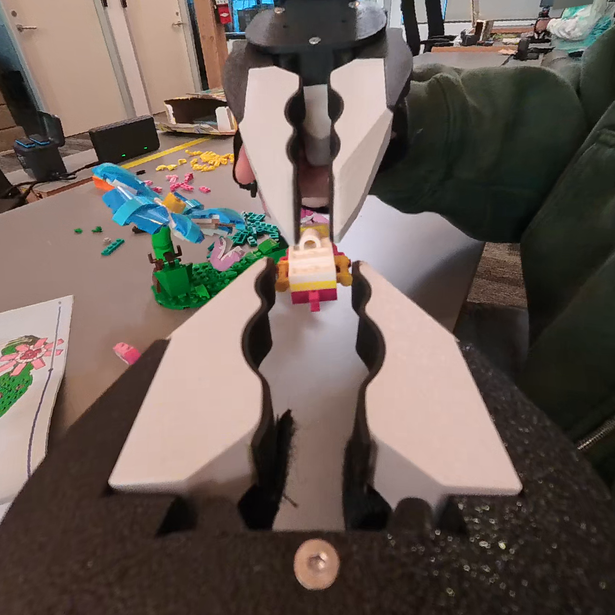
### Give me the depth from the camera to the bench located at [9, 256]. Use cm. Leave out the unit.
40.7

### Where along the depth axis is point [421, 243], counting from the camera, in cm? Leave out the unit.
40.0

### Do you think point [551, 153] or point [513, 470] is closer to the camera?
point [513, 470]

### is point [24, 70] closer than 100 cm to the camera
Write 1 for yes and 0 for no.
0

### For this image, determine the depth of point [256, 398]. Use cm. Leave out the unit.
7.9

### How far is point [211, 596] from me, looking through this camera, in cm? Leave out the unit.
4.7

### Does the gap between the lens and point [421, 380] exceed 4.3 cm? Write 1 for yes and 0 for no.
1

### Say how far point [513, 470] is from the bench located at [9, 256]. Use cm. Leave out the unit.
49.9

